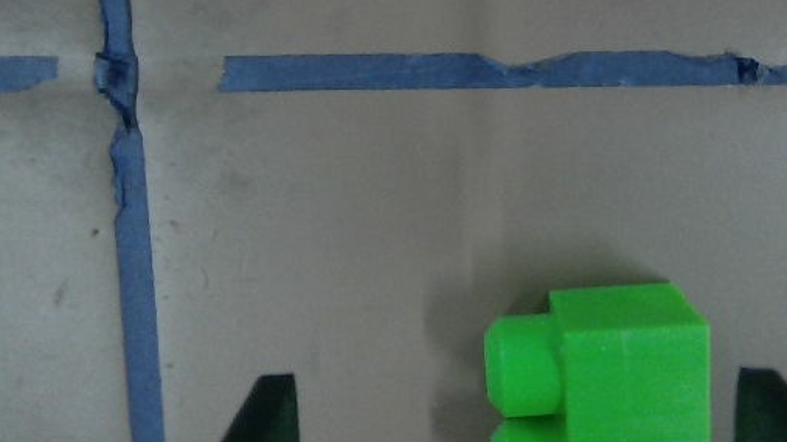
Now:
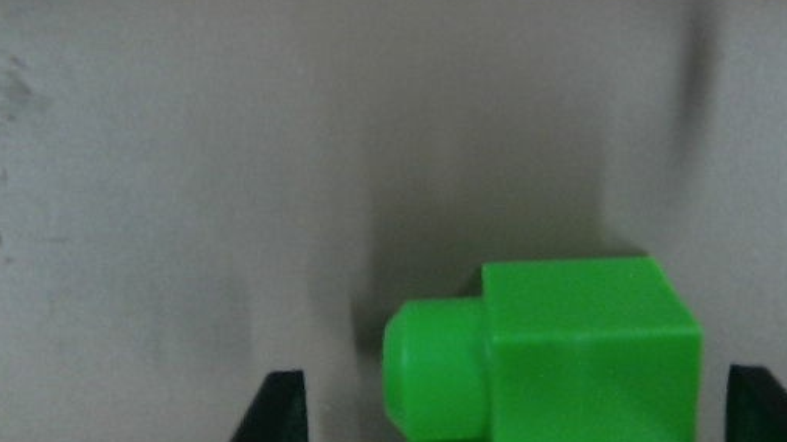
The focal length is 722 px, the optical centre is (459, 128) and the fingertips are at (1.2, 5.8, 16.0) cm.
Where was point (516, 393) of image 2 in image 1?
[581, 378]
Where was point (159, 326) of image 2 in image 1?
[316, 343]
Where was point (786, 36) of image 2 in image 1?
[758, 121]
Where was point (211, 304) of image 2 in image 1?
[355, 326]
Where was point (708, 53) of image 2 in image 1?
[704, 135]
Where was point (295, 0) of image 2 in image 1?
[418, 107]
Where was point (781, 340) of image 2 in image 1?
[773, 344]
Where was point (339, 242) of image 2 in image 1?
[445, 278]
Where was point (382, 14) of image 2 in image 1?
[477, 115]
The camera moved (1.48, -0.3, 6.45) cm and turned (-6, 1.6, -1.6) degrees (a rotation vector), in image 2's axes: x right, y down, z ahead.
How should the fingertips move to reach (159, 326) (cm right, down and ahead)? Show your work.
In image 1: (316, 343)
Lens distortion: small
With the camera's turn undone = (316, 343) rotated by (6, -1.6, 1.6) degrees = (294, 260)
Disparity in x = 294 - 159 = 135 px
Pixels from centre = 294 - 459 = -165 px
Depth = (focal length * move right - pixels from centre * move ahead) / disparity = (722 * 1.48 - (-165) * 6.45) / 135 = (1068.56 - (-1064.25)) / 135 = 2132.81 / 135 = 15.8 cm
Right of the camera = (x - centre x) * depth / focal length = (159 - 459) * 15.8 / 722 = -6.6 cm
Down from the camera = (y - centre y) * depth / focal length = (326 - 128) * 15.8 / 722 = 4.3 cm
Offset = (right, down, depth) - fingertips = (-6.6, 4.3, 15.8) - (1.2, 5.8, 16.0) = (-7.8, -1.5, -0.2) cm
Between the fingers? no
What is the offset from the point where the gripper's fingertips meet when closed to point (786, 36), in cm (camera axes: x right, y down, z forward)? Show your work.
In image 1: (758, 121)
Lens distortion: small
With the camera's turn undone = (758, 121) rotated by (6, -1.6, 1.6) degrees = (737, 54)
Disparity in x = 737 - 786 = -49 px
Pixels from centre = 737 - 459 = 278 px
Depth = (focal length * move right - pixels from centre * move ahead) / disparity = (722 * 1.48 - 278 * 6.45) / (-49) = (1068.56 - 1793.1) / (-49) = -724.54 / (-49) = 14.8 cm
Right of the camera = (x - centre x) * depth / focal length = (786 - 459) * 14.8 / 722 = 6.7 cm
Down from the camera = (y - centre y) * depth / focal length = (36 - 128) * 14.8 / 722 = -1.9 cm
Offset = (right, down, depth) - fingertips = (6.7, -1.9, 14.8) - (1.2, 5.8, 16.0) = (5.5, -7.7, -1.2) cm
Between the fingers? no
